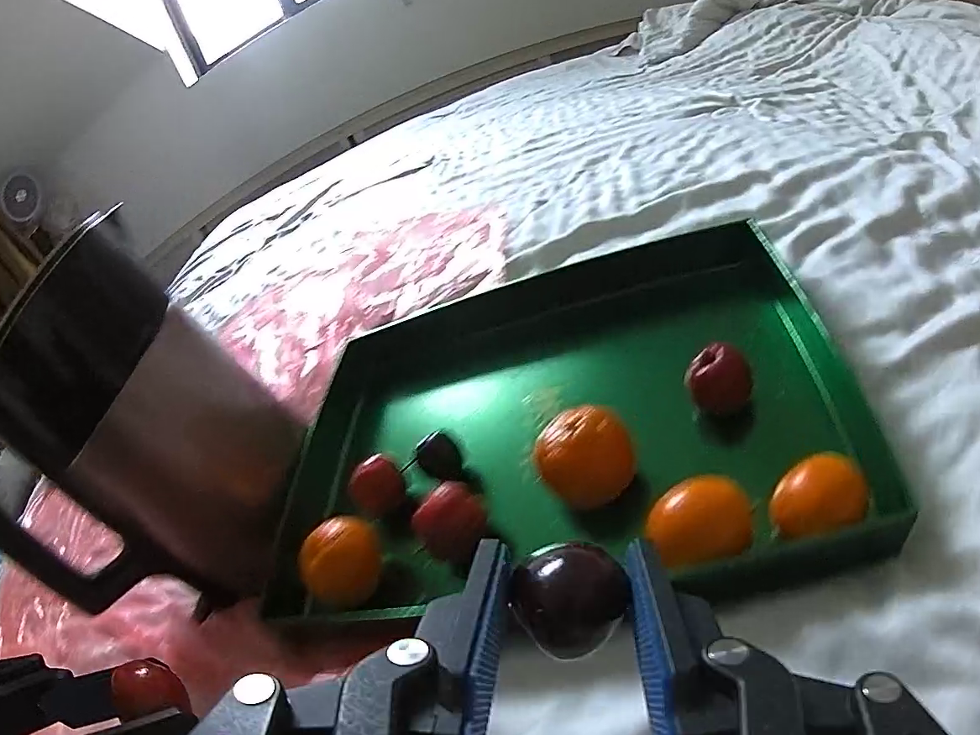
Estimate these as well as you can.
Q1. Pushing the apple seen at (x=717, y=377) from its left side in the image, would it travel toward the edge or the middle of the photo?
A1. the edge

Q2. Would turning the camera right swing it away from or toward the apple?
A2. toward

